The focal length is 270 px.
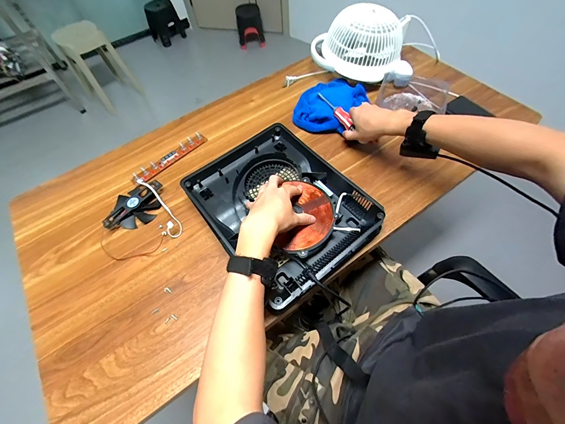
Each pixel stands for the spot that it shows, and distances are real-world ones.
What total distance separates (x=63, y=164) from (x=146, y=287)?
6.980ft

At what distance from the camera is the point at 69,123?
2032 millimetres

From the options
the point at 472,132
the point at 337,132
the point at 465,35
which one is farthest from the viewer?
the point at 465,35

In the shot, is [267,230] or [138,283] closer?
[267,230]

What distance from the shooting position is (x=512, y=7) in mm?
612

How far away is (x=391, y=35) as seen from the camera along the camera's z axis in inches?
27.91

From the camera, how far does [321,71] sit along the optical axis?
0.79m

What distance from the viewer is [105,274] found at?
0.54 meters

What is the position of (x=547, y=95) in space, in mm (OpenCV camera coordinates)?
(779, -341, 797)

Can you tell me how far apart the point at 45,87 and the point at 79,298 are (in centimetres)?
213.6

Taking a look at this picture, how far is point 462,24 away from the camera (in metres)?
0.70

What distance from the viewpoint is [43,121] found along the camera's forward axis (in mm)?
1918

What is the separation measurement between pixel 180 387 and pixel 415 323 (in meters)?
0.47

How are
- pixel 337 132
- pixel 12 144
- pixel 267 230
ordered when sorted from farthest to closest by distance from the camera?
pixel 12 144
pixel 337 132
pixel 267 230

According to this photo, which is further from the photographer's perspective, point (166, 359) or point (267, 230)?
point (166, 359)

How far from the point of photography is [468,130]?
431 mm

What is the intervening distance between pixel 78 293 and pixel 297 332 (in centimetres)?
47.0

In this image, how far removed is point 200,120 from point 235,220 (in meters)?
0.36

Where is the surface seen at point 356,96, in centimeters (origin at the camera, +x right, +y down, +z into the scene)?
(19.6, -30.8, 72.3)

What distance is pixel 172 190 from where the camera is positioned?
63.2 cm

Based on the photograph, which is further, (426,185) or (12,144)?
(12,144)

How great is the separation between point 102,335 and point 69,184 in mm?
404

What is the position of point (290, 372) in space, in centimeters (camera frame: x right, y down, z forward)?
(1.7, 33.0, 55.9)
